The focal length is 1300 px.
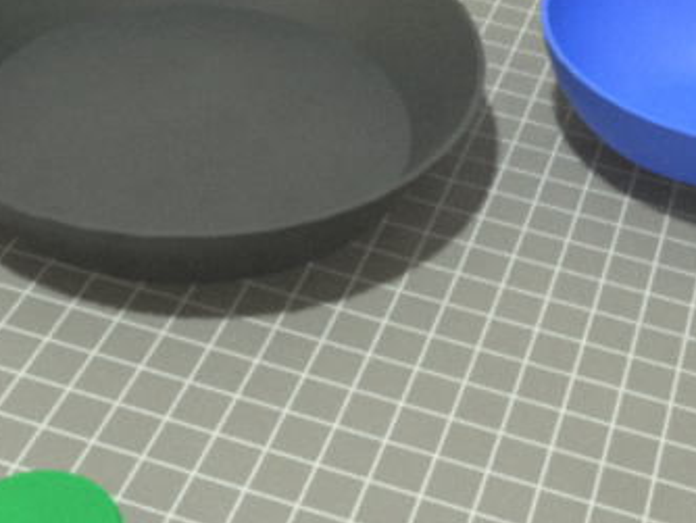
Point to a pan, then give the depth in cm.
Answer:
(163,86), 57.6 cm

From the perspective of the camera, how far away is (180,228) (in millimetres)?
508

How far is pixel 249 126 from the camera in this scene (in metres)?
0.558

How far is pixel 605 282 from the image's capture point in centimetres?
50.5

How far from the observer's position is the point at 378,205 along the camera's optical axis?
476 millimetres

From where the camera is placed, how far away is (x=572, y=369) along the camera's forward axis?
46.9 cm

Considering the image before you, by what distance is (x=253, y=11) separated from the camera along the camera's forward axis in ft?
2.049

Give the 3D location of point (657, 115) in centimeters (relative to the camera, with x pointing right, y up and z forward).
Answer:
(14.0, 6.6, 58.3)

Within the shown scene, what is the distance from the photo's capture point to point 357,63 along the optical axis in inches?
23.54

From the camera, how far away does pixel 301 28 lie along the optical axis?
2.023 ft
